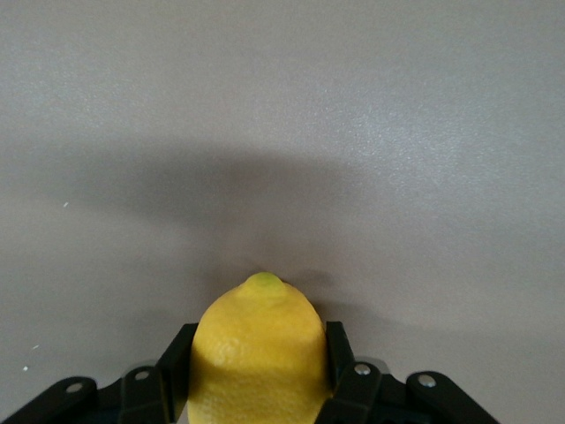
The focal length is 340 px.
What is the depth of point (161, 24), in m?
0.158
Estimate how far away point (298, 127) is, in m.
0.160
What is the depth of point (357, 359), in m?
0.174
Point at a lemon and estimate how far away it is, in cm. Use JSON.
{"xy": [259, 353], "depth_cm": 12.0}
